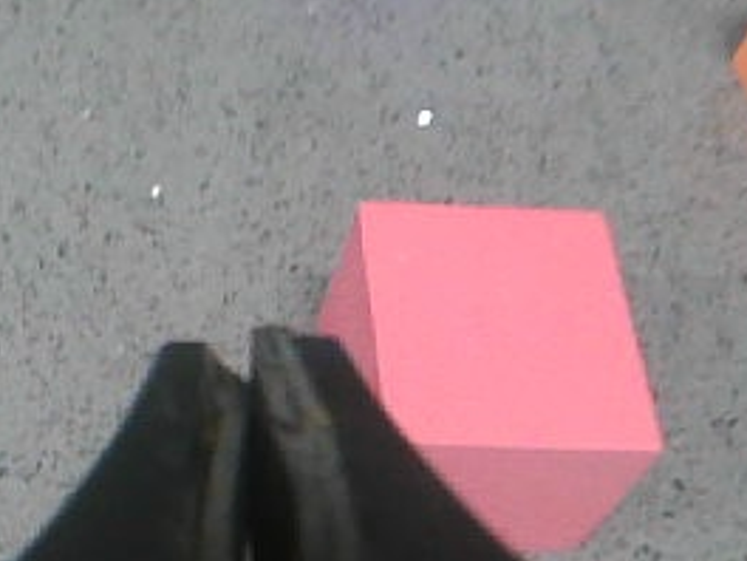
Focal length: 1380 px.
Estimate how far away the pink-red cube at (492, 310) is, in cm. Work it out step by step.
True span ≈ 7.8 cm
Edge pixels: (406, 204), (632, 484)
Span in pixels = sqrt((632 - 406)^2 + (484 - 204)^2) = 360 px
Depth = focal length * true span / span in pixels = 1380 * 7.8 / 360 = 29.9 cm
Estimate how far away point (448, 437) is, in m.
0.287
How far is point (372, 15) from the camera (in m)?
0.440
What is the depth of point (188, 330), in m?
0.362
